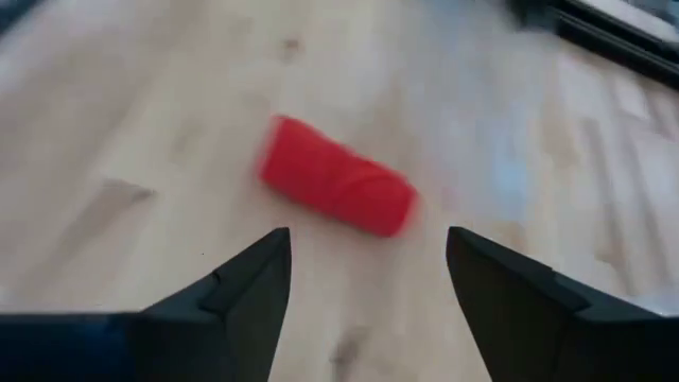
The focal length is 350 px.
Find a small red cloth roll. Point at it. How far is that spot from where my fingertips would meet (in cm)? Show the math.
Where the fingertips would meet: at (371, 248), depth ≈ 10.9 cm
Small red cloth roll: at (321, 175), depth ≈ 22.4 cm
Ahead = object depth - fingertip depth = 22.4 - 10.9 = 11.5 cm
Right of the fingertips ≈ -2.1 cm
Down from the fingertips ≈ -2.7 cm
Distance = √(ahead² + right² + down²) = √(11.5² + (-2.1)² + (-2.7)²) = 12.0 cm
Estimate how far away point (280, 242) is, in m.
0.092
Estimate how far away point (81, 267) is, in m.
0.193
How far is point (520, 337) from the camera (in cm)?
7.2
